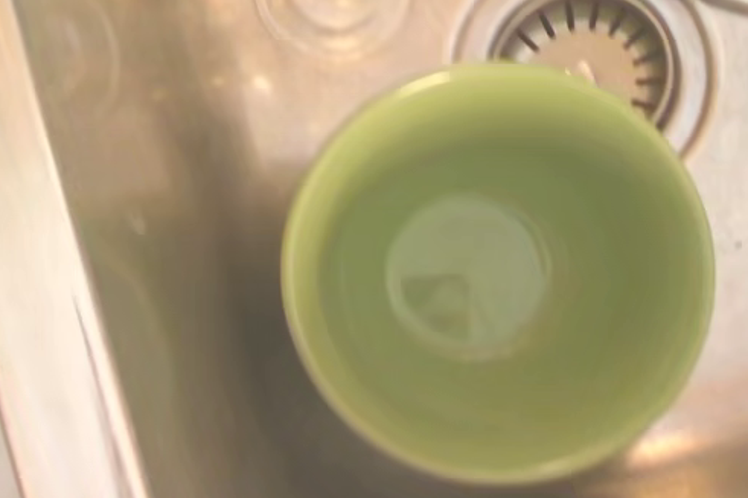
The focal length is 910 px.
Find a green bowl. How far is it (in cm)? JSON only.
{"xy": [500, 270], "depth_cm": 40.7}
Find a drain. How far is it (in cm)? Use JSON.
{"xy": [587, 41], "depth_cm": 41.7}
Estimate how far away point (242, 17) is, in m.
0.407
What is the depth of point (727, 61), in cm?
41.8
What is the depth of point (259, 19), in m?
0.407
